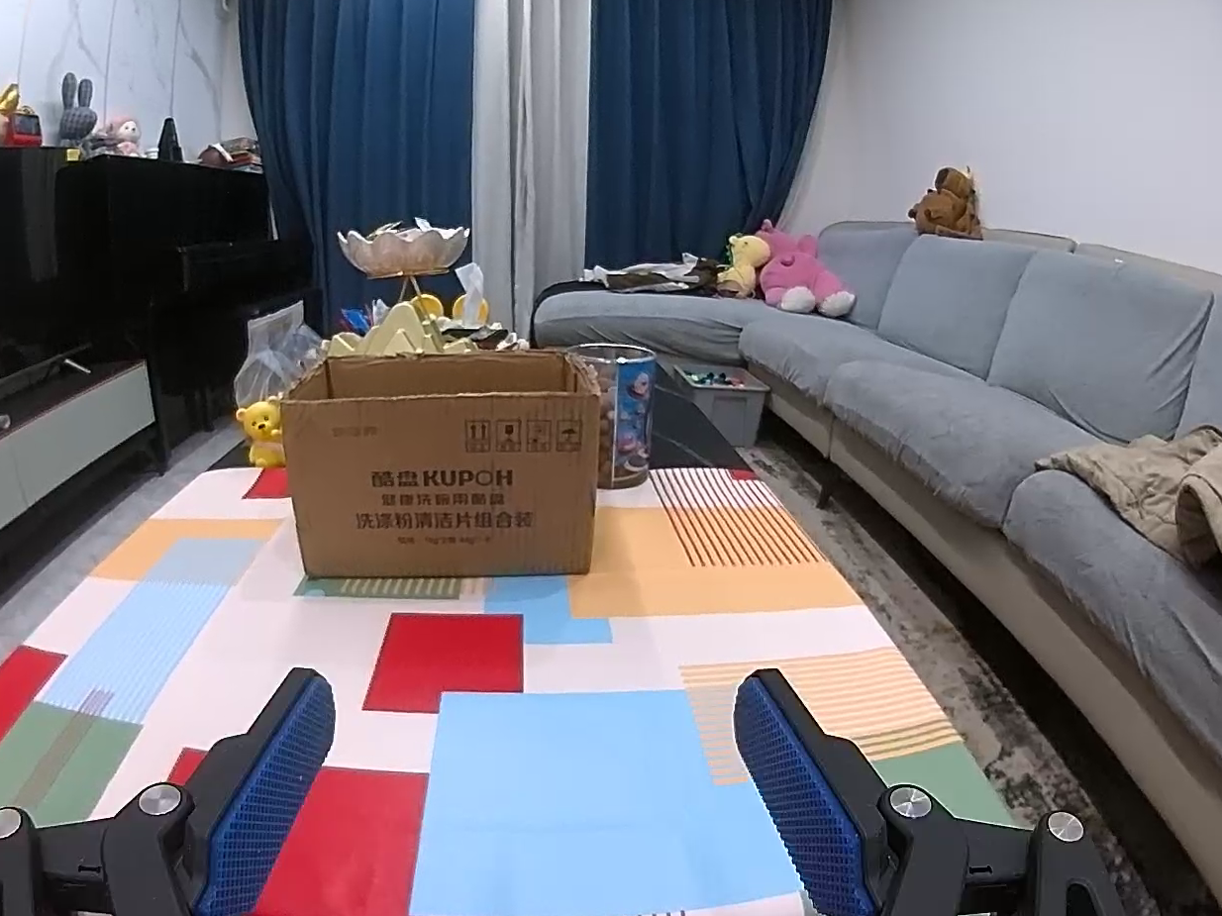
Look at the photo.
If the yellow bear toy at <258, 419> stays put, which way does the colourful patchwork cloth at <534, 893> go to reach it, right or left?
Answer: Left.
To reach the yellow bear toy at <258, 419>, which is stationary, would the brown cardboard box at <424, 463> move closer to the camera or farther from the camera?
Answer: Farther.
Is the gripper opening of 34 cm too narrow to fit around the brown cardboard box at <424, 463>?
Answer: Nope.
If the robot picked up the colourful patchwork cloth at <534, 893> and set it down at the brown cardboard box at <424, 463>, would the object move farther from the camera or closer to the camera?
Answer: Farther.
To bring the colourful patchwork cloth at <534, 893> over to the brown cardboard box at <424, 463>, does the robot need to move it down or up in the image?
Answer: Up.
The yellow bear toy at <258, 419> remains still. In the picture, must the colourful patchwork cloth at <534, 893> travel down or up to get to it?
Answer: Up.
